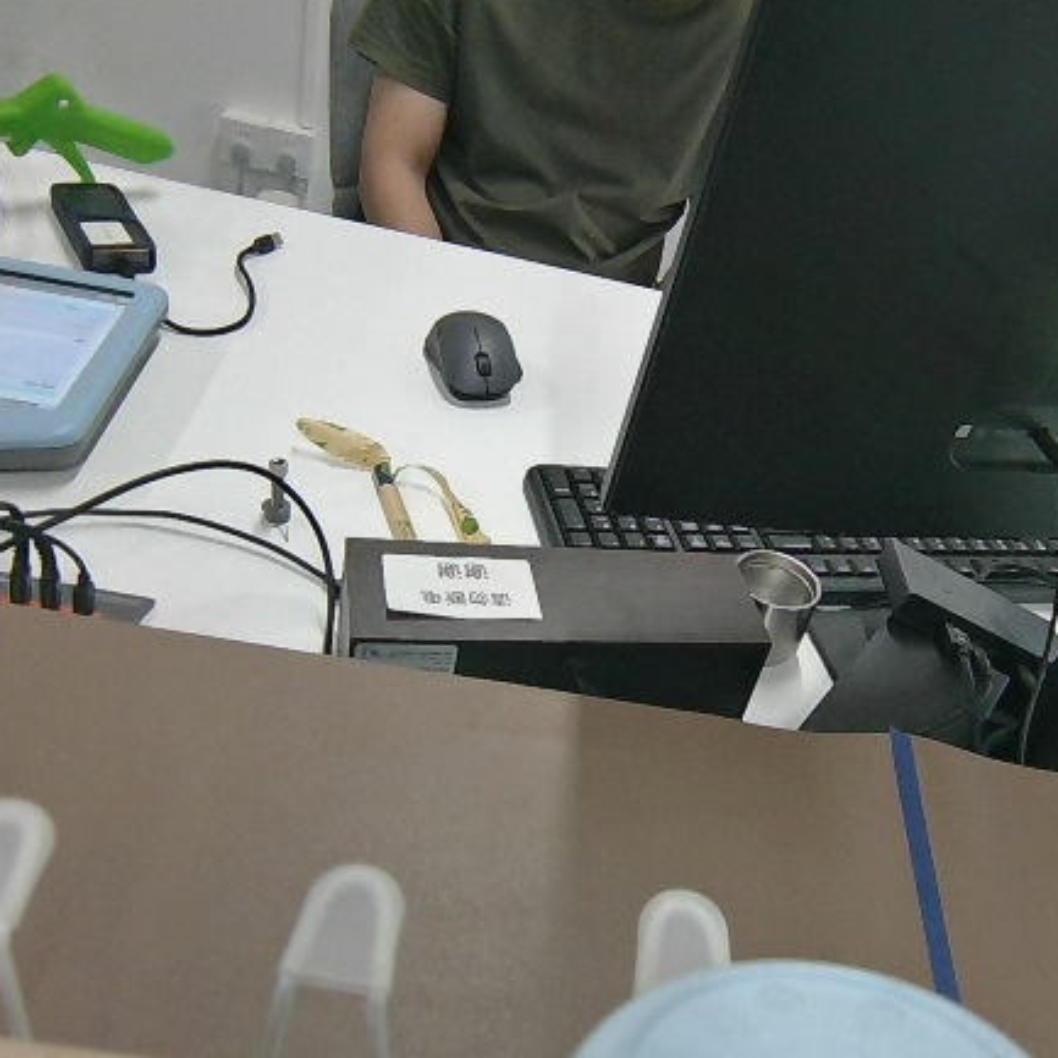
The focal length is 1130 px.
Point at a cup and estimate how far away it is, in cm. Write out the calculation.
Pixel: (780, 580)
Edge pixels: (771, 550), (798, 641)
Apparent span = √((798 − 771)² + (641 − 550)²) = 95 px
Physical span ≈ 6.3 cm
Depth = focal length × physical span ÷ apparent span = 1130 × 6.3 ÷ 95 = 74.9 cm
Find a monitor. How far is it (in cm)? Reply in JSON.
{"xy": [976, 196], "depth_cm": 48.8}
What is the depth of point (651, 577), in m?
0.65
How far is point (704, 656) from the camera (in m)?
0.62
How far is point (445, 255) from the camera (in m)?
1.06
